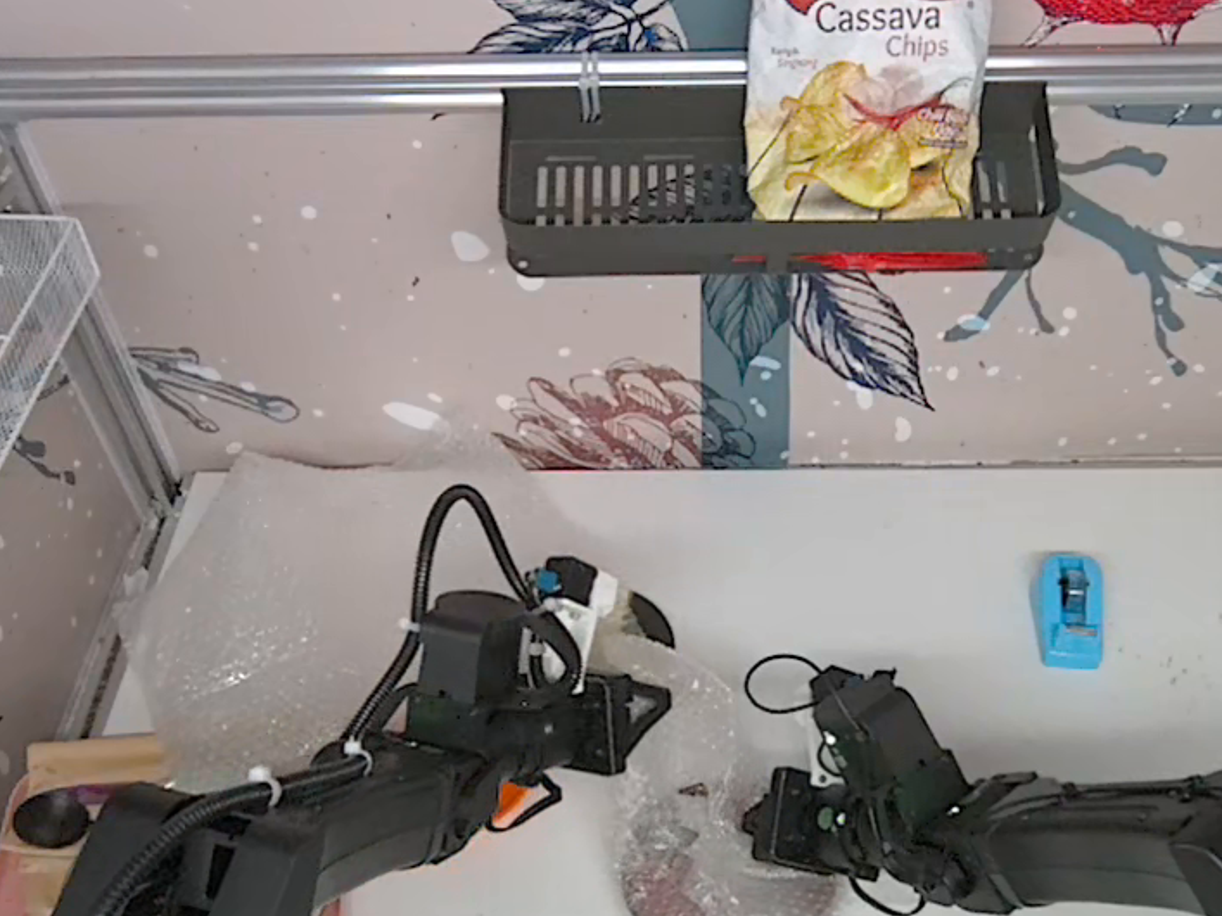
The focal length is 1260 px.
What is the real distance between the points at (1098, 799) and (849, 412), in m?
0.646
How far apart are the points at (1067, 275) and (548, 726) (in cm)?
62.8
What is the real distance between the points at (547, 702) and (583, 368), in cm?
44.4
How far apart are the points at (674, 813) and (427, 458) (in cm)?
49.2
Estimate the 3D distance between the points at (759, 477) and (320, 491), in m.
0.424
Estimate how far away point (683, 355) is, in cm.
117.8
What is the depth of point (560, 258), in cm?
93.6
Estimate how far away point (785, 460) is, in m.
1.266
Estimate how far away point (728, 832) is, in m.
0.942
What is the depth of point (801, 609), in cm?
112.3
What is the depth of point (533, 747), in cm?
82.1
